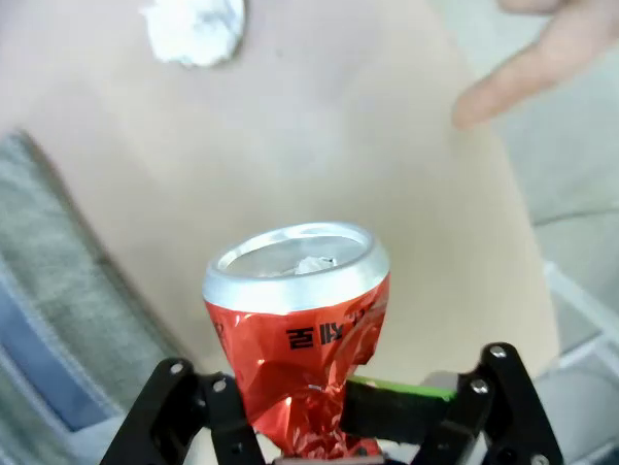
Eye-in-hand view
**Need to know the nearer one: the crushed red can at (301, 332) or the spot at pixel (136, 284).**
the crushed red can at (301, 332)

**Guess how far the spot at pixel (612, 168) is from the lens. Roughly is fine.**
approximately 1056mm

**Estimate how far from the lens the spot at pixel (327, 345) is. Roughly is fine.**
approximately 88mm

